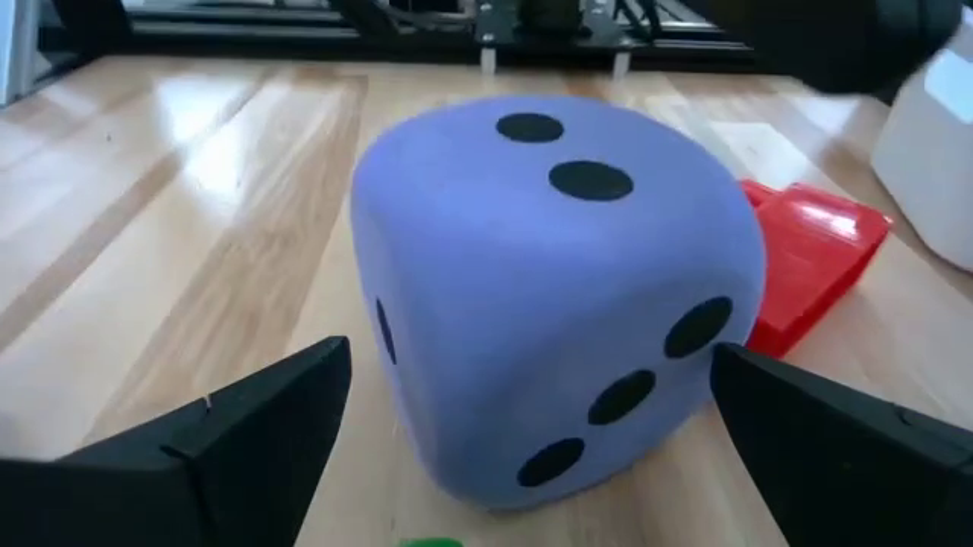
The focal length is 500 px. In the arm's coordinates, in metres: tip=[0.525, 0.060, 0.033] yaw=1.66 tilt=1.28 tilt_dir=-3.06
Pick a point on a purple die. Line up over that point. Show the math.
Purple die: at (548, 289)
Spot straight below the gripper: (535, 360)
Offset right in the image ≈ -0.001 m
Offset up in the image ≈ -0.015 m (as if seen from straight overhead; perspective puts the point's pixel above the landing spot)
Image right, in the arm's axes = (cos(yaw), sin(yaw)) = (cos(1.66), sin(1.66)) = (-0.089, 0.996)
Image up, in the arm's axes = (-sin(yaw), cos(yaw)) = (-0.996, -0.089)
Move = offset right × image right + offset up × image up = -0.001 × (-0.089, 0.996) + (-0.015) × (-0.996, -0.089) = (0.015, 0.000) m
New position = tip + move = (0.525, 0.060) + (0.015, 0.000) = (0.540, 0.060) m
Length of the move = √(0.015² + 0.000²) = 0.015 m
Lined up to begin with (within 0.02 m)? 0.015 < 0.02, so yes
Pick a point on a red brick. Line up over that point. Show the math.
Red brick: at (814, 251)
Spot straight below the gripper: (535, 360)
Offset right in the image ≈ 0.103 m
Offset up in the image ≈ 0.065 m
Image right, in the arm's axes = (cos(yaw), sin(yaw)) = (cos(1.66), sin(1.66)) = (-0.089, 0.996)
Image up, in the arm's axes = (-sin(yaw), cos(yaw)) = (-0.996, -0.089)
Move = offset right × image right + offset up × image up = 0.103 × (-0.089, 0.996) + 0.065 × (-0.996, -0.089) = (-0.074, 0.097) m
New position = tip + move = (0.525, 0.060) + (-0.074, 0.097) = (0.451, 0.157) m
Length of the move = √((-0.074)² + 0.097²) = 0.122 m
Lined up to begin with (within 0.02 m)? 0.122 ≥ 0.02, so no
